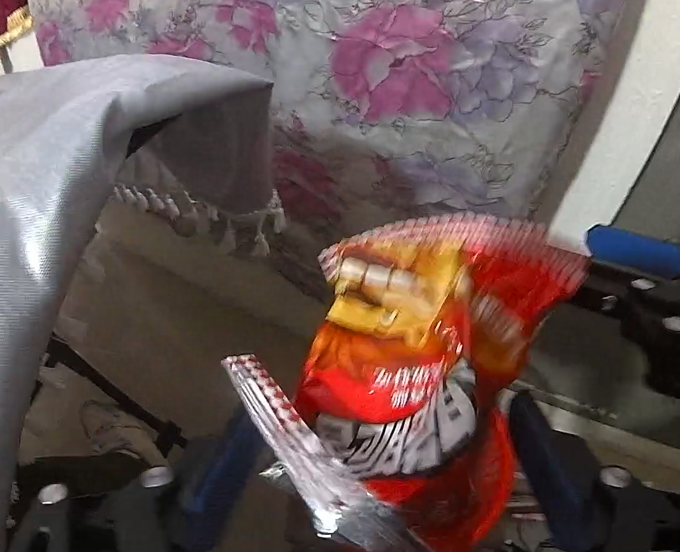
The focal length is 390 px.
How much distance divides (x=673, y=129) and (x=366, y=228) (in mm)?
336

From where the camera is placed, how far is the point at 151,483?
2.79 inches

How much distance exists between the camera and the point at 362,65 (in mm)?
285

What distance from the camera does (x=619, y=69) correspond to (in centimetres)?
23.4

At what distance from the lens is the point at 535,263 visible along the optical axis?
0.340ft

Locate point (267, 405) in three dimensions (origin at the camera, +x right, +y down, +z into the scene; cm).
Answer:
(-1.9, 3.2, 9.4)

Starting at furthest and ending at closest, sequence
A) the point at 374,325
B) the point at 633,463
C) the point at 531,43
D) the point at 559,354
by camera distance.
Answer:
the point at 633,463 → the point at 559,354 → the point at 531,43 → the point at 374,325

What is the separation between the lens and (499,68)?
223 millimetres

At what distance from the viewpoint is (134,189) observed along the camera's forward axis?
1.145ft

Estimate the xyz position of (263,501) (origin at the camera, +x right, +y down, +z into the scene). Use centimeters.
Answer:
(-16.1, 43.5, 66.7)

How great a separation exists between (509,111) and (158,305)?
991 millimetres

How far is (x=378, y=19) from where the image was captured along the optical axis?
247 millimetres

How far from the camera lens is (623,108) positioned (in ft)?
0.842

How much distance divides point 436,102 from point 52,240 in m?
0.264

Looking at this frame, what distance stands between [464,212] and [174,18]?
0.373 meters

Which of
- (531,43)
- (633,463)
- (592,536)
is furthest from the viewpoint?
(633,463)

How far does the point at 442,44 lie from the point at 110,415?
0.670 m

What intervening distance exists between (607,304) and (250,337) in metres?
0.882

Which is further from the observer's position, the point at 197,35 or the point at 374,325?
the point at 197,35

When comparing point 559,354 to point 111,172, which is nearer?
point 111,172

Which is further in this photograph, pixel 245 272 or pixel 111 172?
pixel 245 272

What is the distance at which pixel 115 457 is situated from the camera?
408mm

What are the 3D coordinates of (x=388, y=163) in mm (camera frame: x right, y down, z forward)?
(42, -100, 338)
